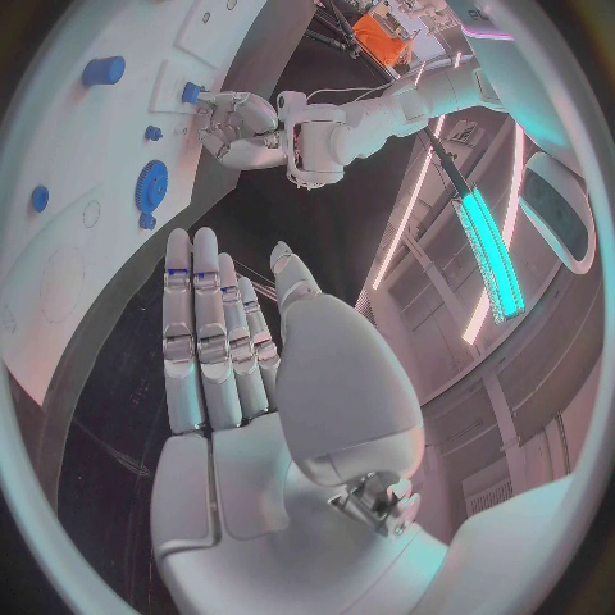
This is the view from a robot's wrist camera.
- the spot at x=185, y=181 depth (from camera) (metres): 0.3
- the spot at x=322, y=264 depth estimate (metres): 1.3
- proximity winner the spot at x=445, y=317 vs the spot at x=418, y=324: spot at x=445, y=317
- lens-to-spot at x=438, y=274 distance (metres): 1.9
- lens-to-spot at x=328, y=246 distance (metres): 1.3
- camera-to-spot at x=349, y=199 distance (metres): 1.2
